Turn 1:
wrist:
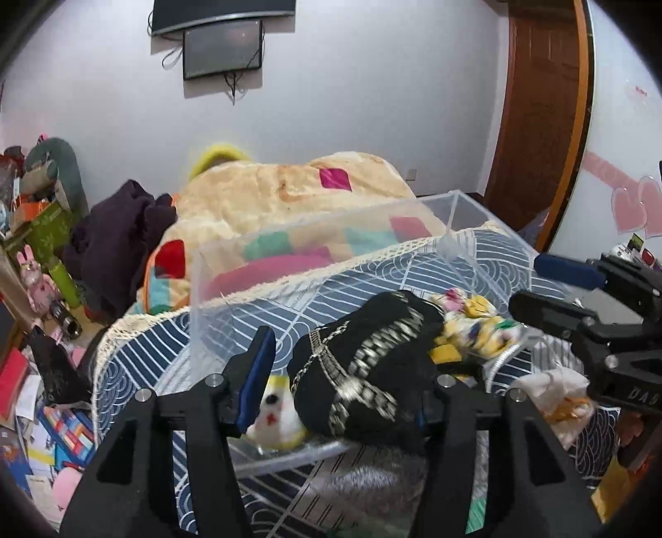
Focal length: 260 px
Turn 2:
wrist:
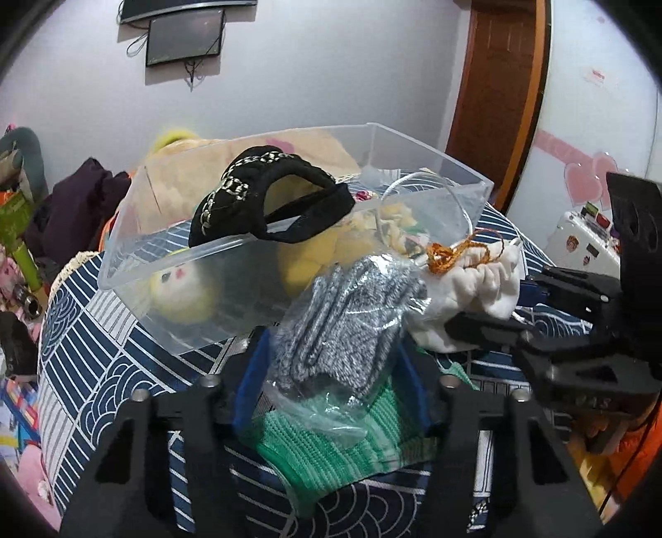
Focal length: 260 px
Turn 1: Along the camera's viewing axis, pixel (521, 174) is 154.3 cm out.
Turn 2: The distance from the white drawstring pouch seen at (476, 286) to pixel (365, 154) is 23.1 cm.
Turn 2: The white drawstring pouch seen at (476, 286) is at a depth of 10.6 cm.
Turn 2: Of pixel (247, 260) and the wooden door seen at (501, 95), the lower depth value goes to pixel (247, 260).
